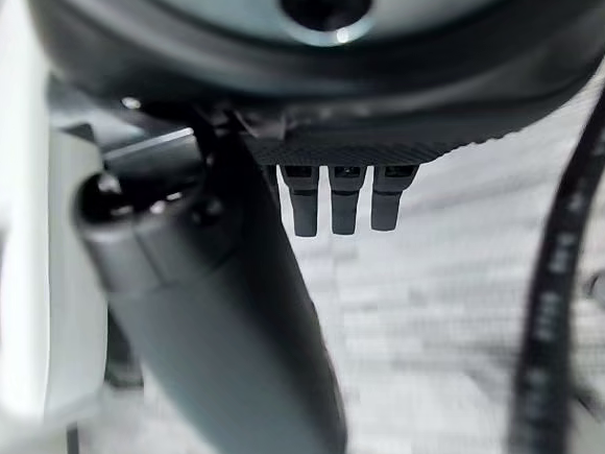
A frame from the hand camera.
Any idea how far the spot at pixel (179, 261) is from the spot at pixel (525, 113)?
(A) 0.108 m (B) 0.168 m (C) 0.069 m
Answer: C
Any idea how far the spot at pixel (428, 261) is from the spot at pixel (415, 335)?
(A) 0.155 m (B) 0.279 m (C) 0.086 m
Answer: A
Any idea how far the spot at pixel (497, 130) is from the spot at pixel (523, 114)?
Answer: 0.006 m
